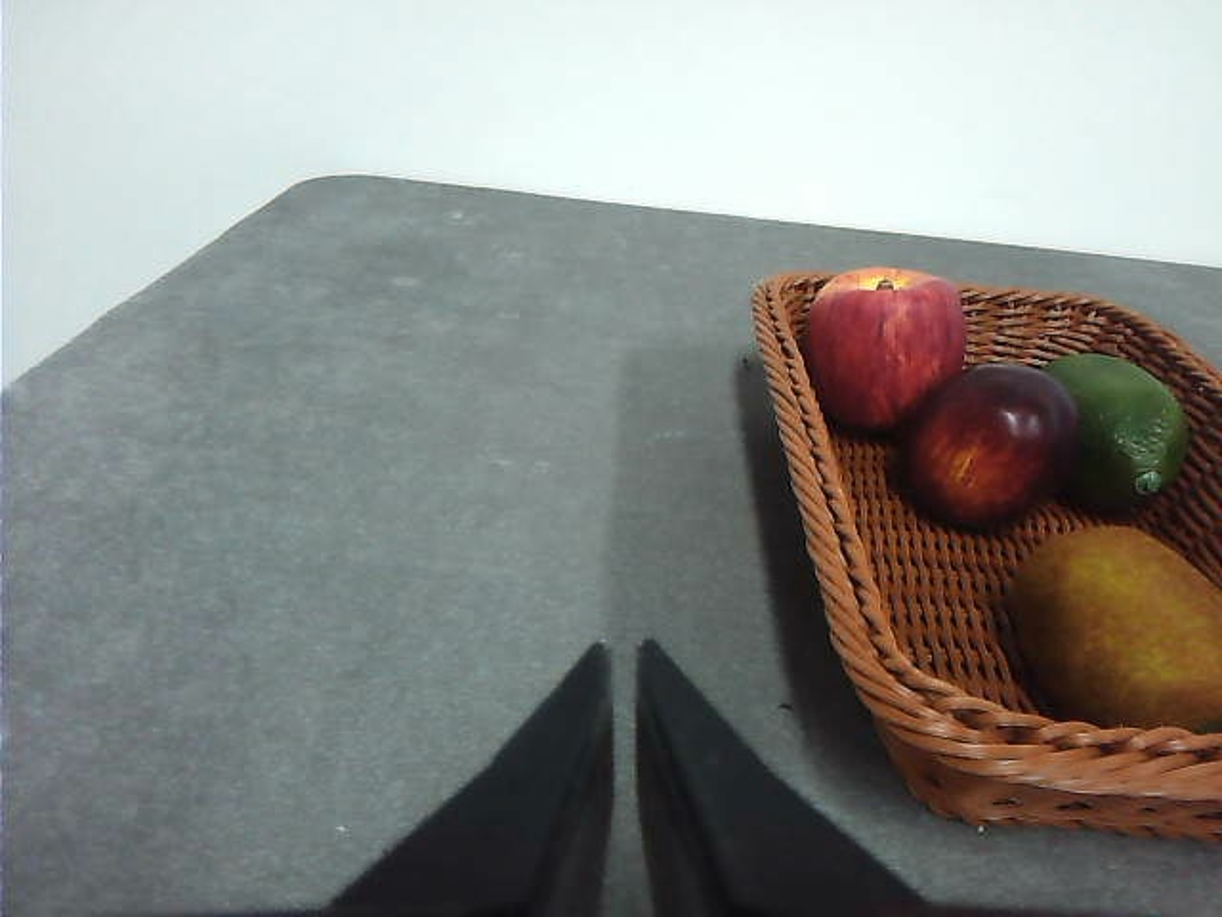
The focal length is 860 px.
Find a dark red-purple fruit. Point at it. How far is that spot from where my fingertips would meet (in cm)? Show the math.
Where the fingertips would meet: at (632, 668), depth ≈ 12.3 cm
Dark red-purple fruit: at (991, 446), depth ≈ 31.8 cm
Forward = object depth − fingertip depth = 31.8 − 12.3 = 19.5 cm
Right of the fingertips ≈ 13.3 cm
Down from the fingertips ≈ -3.5 cm
Distance = √(forward² + right² + down²) = √(19.5² + 13.3² + (-3.5)²) = 23.9 cm
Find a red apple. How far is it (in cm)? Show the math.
Location: (883, 344)
Edge pixels: (885, 268), (885, 428)
Apparent size = 428 − 268 = 160 px
True size ≈ 7.4 cm
Distance from the camera = focal length × true size / apparent size = 860 × 7.4 / 160 = 39.8 cm
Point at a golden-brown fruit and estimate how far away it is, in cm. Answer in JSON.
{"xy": [1117, 627], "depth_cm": 24.8}
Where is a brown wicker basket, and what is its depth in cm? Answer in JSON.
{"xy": [860, 612], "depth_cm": 22.4}
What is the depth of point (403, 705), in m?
0.263
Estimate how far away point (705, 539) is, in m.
0.345
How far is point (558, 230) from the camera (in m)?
0.650
